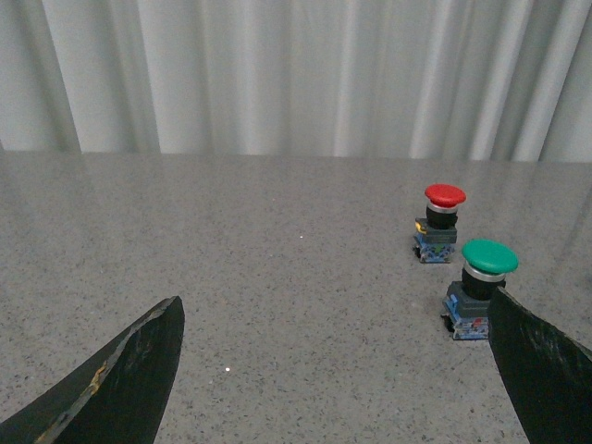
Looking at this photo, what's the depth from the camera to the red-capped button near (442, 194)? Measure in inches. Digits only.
14.1
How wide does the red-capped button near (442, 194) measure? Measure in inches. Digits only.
1.5
